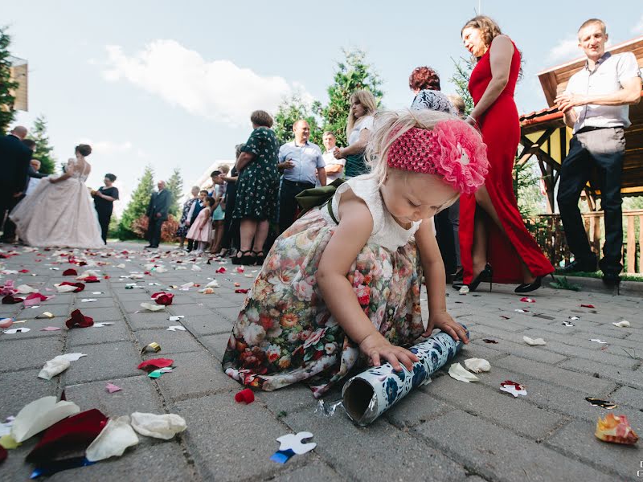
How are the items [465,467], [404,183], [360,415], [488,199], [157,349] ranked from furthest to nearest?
[488,199] > [157,349] > [404,183] > [360,415] > [465,467]

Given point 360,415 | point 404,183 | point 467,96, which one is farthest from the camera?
point 467,96

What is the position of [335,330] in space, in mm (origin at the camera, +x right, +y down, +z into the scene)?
(53, 330, 1361)

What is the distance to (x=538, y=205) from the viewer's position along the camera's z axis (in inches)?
586

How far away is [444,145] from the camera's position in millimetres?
1223

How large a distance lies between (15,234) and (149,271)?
6.44m

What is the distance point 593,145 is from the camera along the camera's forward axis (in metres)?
3.79

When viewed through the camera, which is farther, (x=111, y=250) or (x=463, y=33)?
(x=111, y=250)

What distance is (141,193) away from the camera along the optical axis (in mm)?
35089

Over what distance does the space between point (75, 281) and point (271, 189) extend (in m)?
2.96

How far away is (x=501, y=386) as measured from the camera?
1.32 m

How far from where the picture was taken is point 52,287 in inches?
125

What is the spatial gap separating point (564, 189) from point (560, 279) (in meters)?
1.12

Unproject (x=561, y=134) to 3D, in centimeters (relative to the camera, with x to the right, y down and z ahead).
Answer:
(585, -260, 883)

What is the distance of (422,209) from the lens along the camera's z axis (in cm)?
133

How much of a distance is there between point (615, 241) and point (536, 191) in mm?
10561

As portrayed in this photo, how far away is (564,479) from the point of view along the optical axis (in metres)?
0.81

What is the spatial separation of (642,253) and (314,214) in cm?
602

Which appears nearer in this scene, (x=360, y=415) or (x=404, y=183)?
(x=360, y=415)

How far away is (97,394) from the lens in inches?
46.9

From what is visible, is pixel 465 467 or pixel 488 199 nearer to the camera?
pixel 465 467

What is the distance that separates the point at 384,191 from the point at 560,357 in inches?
47.2

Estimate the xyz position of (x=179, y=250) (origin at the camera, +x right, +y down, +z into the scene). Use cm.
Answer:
(-436, 28, 1152)
